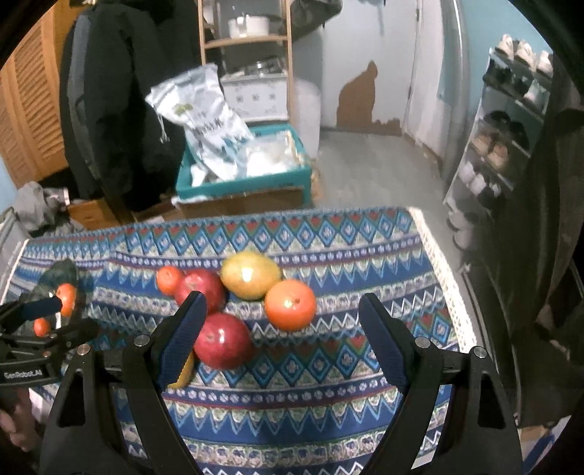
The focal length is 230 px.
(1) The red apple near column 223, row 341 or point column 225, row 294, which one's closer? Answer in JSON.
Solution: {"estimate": "red apple near column 223, row 341"}
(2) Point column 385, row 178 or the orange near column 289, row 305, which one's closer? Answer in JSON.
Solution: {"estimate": "orange near column 289, row 305"}
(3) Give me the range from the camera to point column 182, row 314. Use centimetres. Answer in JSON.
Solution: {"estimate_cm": 8.8}
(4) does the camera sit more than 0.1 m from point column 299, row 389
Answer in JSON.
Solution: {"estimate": true}
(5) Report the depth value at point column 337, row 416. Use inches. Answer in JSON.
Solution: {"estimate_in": 7.8}
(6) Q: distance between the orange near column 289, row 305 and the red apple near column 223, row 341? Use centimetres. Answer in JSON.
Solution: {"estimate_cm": 8.8}
